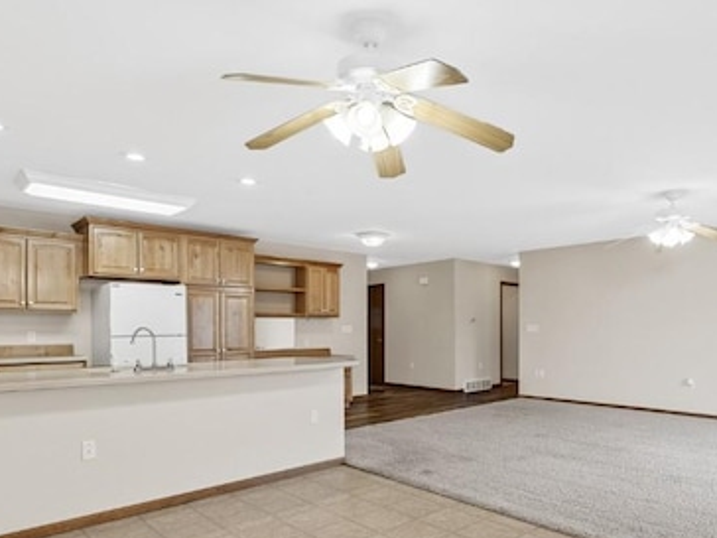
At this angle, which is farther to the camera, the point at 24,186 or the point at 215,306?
the point at 215,306

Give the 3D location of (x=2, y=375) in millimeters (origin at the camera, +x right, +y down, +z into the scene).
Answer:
(-2088, 657, 3324)

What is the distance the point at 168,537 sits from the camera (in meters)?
2.99

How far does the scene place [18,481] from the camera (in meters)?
3.03

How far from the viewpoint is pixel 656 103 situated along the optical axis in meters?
2.86

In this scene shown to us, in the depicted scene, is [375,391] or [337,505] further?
[375,391]

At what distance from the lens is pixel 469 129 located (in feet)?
7.65

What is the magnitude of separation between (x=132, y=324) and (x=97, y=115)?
2847mm

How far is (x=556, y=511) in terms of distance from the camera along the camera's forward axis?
10.1ft

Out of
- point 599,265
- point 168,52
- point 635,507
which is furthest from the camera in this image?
point 599,265

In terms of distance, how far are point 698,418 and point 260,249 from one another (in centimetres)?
615

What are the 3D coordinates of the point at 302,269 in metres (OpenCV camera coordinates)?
(-0.77, 0.05, 7.80)

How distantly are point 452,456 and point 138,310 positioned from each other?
353 centimetres

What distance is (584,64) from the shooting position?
2488 mm

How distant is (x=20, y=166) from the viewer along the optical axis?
4371 millimetres

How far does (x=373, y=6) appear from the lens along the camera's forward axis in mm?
2136

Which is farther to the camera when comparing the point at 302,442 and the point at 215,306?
the point at 215,306

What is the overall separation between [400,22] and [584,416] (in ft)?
18.6

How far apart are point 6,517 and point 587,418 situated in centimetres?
577

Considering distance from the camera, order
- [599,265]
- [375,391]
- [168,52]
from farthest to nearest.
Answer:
1. [375,391]
2. [599,265]
3. [168,52]

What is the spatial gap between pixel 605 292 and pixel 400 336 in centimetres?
397

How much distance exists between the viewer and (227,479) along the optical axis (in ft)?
12.3

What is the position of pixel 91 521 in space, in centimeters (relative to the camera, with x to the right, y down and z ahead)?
(-158, 153, 320)
